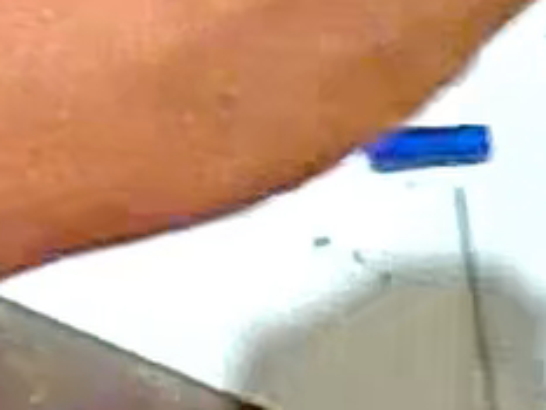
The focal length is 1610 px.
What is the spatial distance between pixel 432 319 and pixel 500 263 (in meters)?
0.034

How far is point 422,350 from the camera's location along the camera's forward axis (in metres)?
0.615

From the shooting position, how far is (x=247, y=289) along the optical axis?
613mm

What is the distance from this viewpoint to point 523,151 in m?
0.612

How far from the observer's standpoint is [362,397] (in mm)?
613

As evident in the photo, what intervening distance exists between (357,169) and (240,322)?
0.239ft

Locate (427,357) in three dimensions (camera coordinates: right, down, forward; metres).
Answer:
(0.059, 0.058, 0.615)

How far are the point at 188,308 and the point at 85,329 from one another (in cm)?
3.9

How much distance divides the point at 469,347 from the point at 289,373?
0.230ft

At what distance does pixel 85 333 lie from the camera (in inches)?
23.73

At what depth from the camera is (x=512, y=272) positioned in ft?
2.022

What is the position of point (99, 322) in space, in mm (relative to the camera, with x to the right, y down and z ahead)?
(-65, 44, 604)

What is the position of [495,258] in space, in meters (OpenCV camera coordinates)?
(0.086, 0.021, 0.616)

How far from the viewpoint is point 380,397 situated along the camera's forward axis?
61.4 centimetres

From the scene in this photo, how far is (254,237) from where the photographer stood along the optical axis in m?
0.612

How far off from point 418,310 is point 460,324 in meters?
0.017

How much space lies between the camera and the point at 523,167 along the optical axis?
613 mm

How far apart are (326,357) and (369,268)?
0.123 ft
